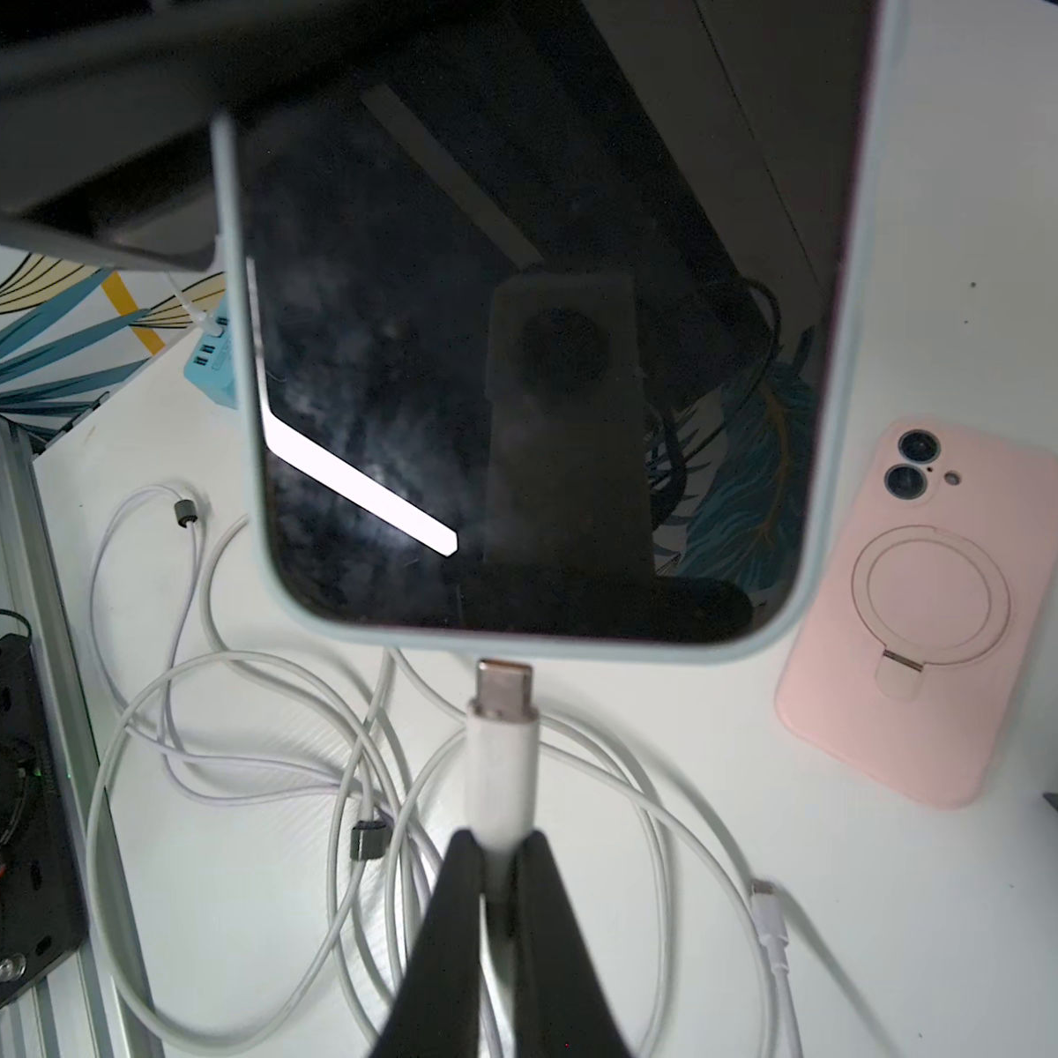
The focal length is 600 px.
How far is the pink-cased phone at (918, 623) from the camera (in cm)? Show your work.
Real span ≈ 15.4 cm
Edge pixels: (866, 773), (986, 435)
Apparent span = √((986 − 866)² + (773 − 435)²) = 359 px
Depth = focal length × real span ÷ apparent span = 600 × 15.4 ÷ 359 = 25.7 cm
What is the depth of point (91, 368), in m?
0.538
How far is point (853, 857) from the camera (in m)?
0.240
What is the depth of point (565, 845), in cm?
27.3
